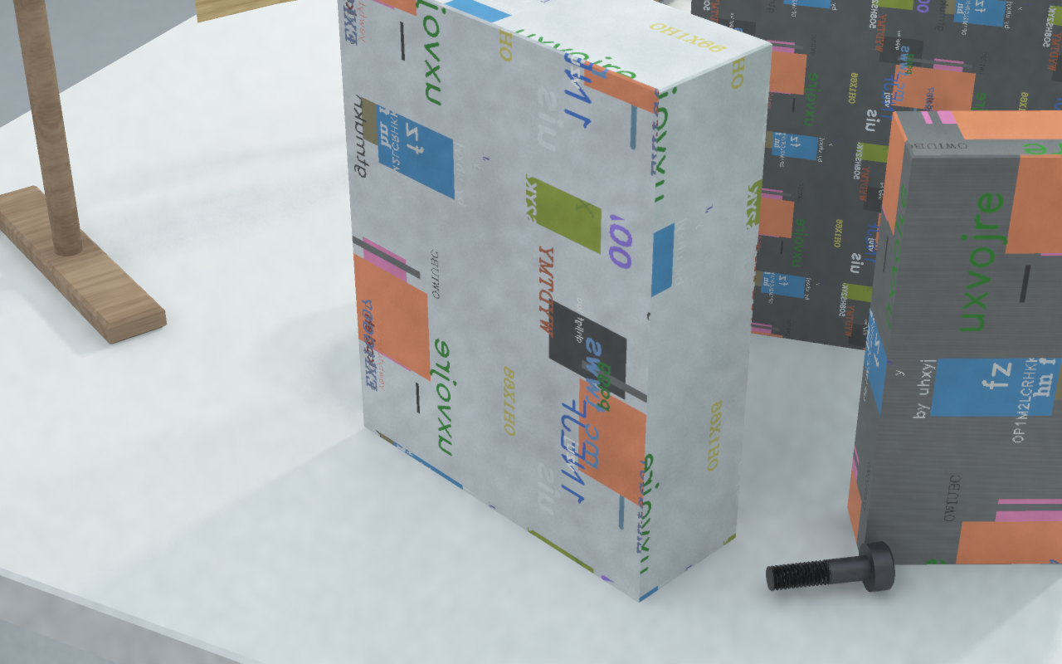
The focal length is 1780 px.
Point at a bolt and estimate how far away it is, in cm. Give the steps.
Pixel: (839, 570)
Edge pixels: (766, 578), (894, 564)
Size in pixels = √((894 - 766)² + (578 - 564)²) = 129 px
Real size ≈ 5.0 cm
Depth = focal length × real size / size in pixels = 1780 × 5.0 / 129 = 69.0 cm
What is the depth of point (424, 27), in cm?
65.1
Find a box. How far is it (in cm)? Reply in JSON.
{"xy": [561, 262], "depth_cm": 64.5}
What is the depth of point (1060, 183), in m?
0.62
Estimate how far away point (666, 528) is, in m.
0.68
